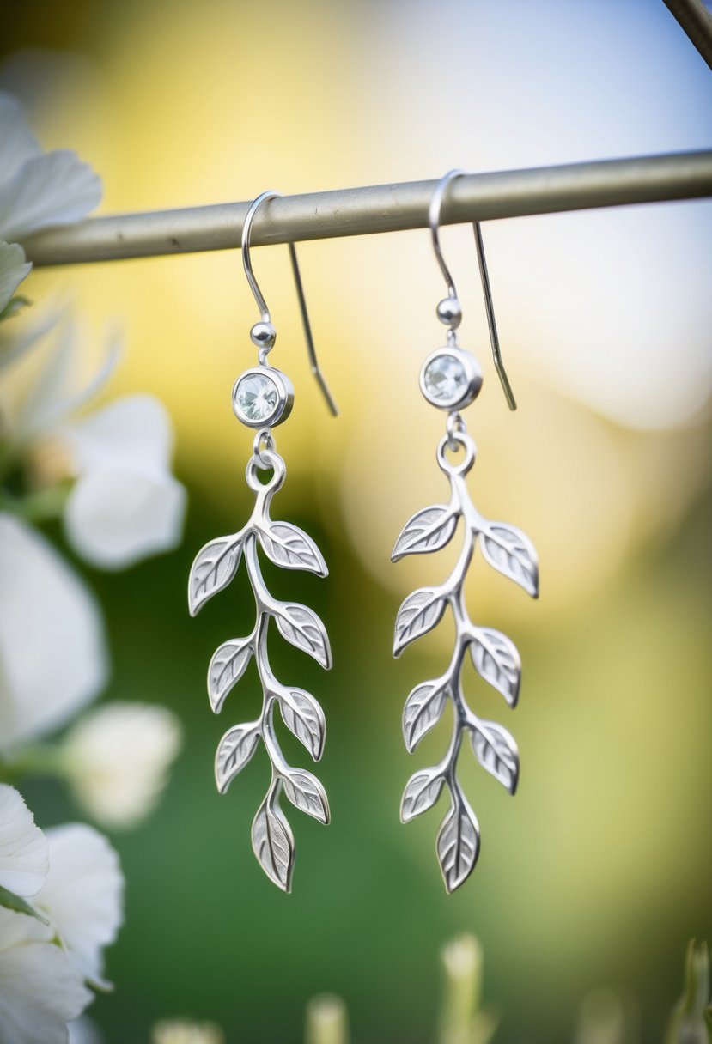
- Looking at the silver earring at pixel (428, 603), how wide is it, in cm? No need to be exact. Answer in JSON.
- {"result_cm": 1}
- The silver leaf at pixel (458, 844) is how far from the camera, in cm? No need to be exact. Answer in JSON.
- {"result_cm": 11}
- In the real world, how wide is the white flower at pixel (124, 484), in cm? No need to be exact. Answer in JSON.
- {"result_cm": 1}
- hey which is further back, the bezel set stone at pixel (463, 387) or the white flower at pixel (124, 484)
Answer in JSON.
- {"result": "white flower"}
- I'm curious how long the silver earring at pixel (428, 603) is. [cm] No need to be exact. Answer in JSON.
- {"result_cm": 6}
